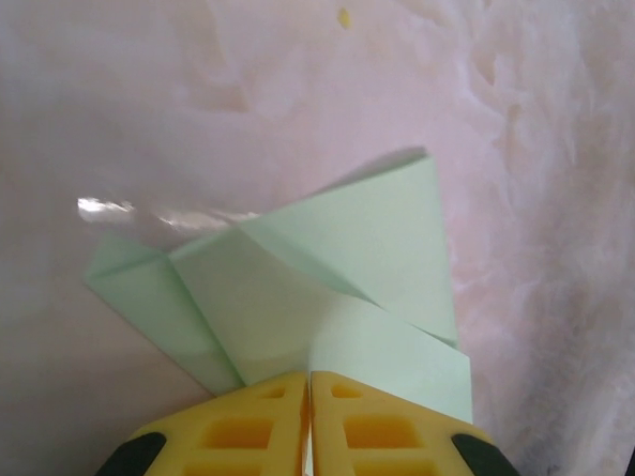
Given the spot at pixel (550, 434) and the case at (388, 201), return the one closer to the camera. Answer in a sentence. I don't see the case anywhere in the frame.
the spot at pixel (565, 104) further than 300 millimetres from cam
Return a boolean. False
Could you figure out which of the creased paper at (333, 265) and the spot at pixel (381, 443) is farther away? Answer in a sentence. Of the creased paper at (333, 265) and the spot at pixel (381, 443), the one farther from the camera is the creased paper at (333, 265).
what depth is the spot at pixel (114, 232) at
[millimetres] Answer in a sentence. The spot at pixel (114, 232) appears at a camera distance of 66 millimetres.
